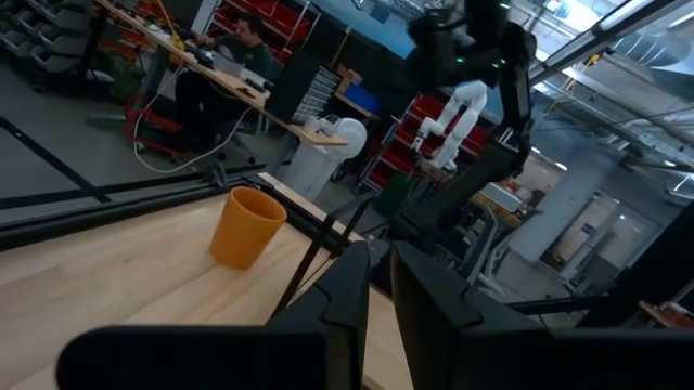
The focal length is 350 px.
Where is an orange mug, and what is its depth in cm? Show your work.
Pixel: (234, 234)
Edges: (234, 268), (262, 193)
Size in the image = √((262 - 234)² + (268 - 193)²) = 80 px
Physical size ≈ 12.1 cm
Depth = focal length × physical size / size in the image = 350 × 12.1 / 80 = 52.9 cm
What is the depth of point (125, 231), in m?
0.459
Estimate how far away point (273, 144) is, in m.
3.485
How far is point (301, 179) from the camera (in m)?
2.815
